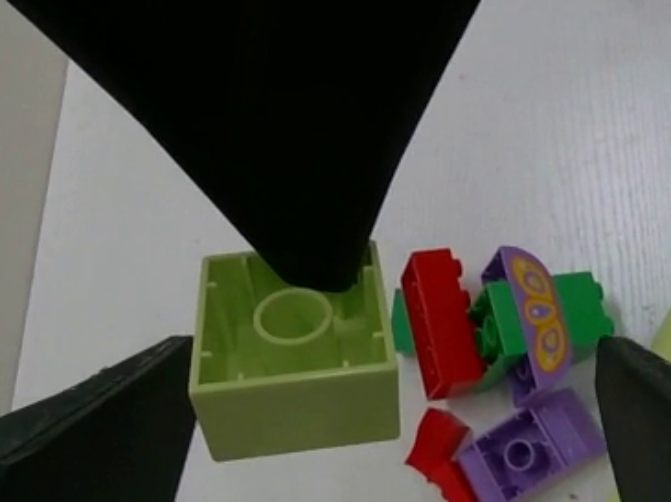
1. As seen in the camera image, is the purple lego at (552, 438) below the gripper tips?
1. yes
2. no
1
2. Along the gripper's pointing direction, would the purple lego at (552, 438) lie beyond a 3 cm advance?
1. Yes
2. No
1
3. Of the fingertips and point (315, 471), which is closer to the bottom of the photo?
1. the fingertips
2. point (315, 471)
2
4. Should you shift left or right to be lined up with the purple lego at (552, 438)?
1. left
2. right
2
